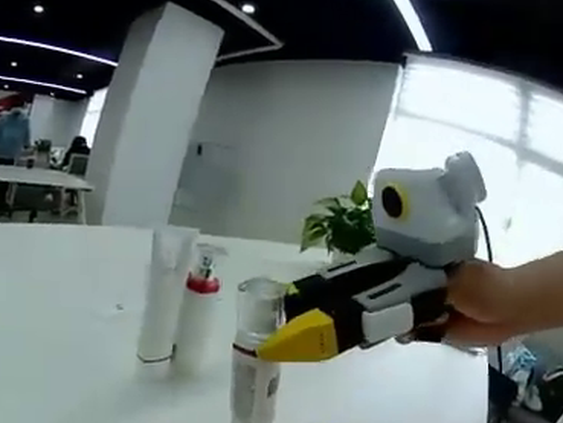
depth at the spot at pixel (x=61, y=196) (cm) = 273.2
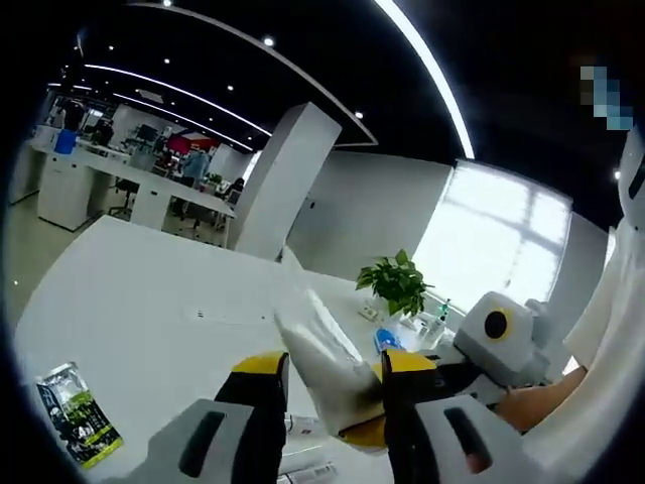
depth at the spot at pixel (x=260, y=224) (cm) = 268.8
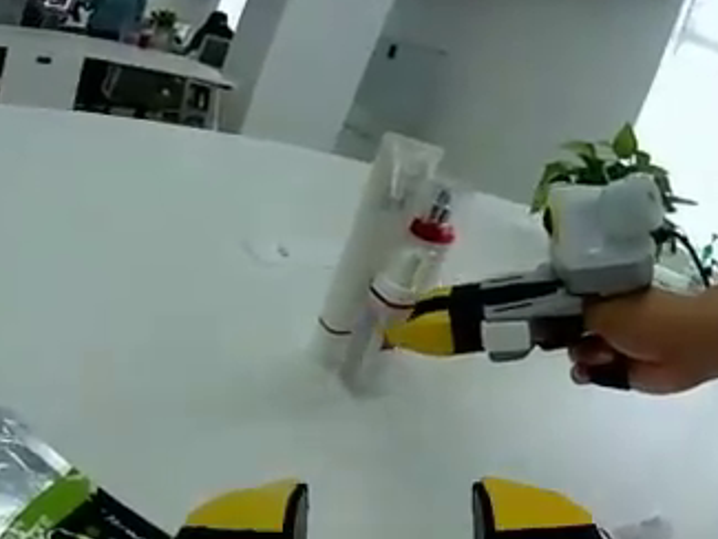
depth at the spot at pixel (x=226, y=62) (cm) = 270.6
